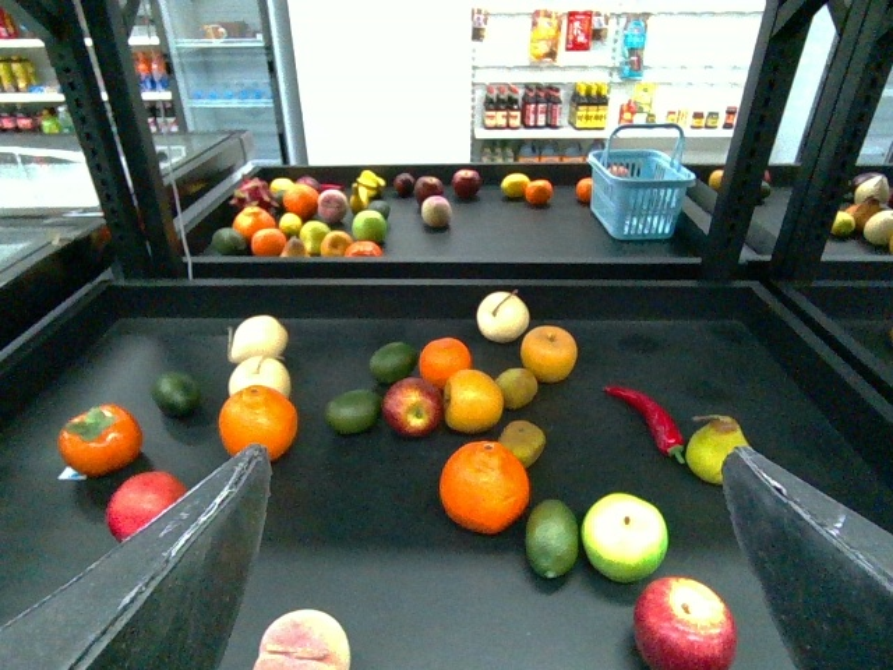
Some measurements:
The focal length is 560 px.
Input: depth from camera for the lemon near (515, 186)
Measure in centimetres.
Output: 177.6 centimetres
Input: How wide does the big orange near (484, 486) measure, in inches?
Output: 3.7 inches
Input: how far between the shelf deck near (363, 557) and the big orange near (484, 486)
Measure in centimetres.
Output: 15.2 centimetres
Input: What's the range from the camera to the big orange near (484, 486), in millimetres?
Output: 585 millimetres
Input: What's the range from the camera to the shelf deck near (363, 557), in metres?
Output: 0.594 metres
